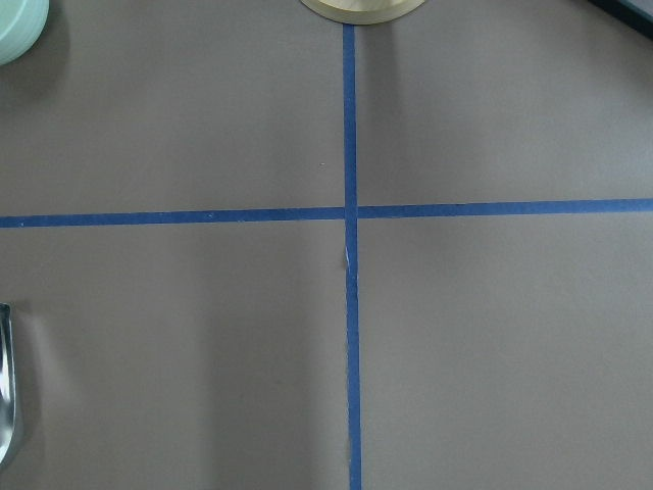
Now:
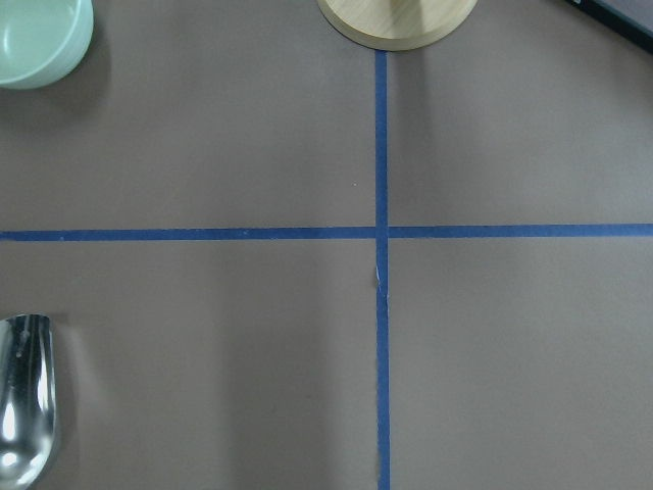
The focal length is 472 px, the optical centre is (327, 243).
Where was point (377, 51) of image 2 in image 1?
[344, 25]
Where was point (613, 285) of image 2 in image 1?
[588, 263]
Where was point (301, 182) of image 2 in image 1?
[268, 162]
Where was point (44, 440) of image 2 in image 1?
[6, 432]
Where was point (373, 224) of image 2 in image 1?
[342, 204]
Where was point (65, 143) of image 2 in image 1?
[24, 125]
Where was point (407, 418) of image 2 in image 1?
[379, 402]
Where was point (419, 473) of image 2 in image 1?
[392, 458]
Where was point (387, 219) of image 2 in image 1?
[356, 199]
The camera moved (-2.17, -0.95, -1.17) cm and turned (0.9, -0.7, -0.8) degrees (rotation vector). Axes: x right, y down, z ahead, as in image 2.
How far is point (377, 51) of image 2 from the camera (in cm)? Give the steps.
In image 1: (344, 25)
Lens distortion: small
Corrected for the turn = (344, 25) rotated by (-0.9, 0.7, 0.8) degrees = (353, 34)
Shift in x = 353 - 377 = -24 px
Pixels from centre = 353 - 327 = 26 px
Depth = (focal length * move right - pixels from centre * move ahead) / shift = (472 * (-2.17) - 26 * (-1.17)) / (-24) = (-1024.24 - (-30.42)) / (-24) = -993.82 / (-24) = 41.4 cm
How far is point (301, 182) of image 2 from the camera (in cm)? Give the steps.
In image 1: (268, 162)
Lens distortion: small
Corrected for the turn = (268, 162) rotated by (-0.9, 0.7, 0.8) degrees = (275, 169)
Shift in x = 275 - 301 = -26 px
Pixels from centre = 275 - 327 = -52 px
Depth = (focal length * move right - pixels from centre * move ahead) / shift = (472 * (-2.17) - (-52) * (-1.17)) / (-26) = (-1024.24 - 60.84) / (-26) = -1085.08 / (-26) = 41.7 cm
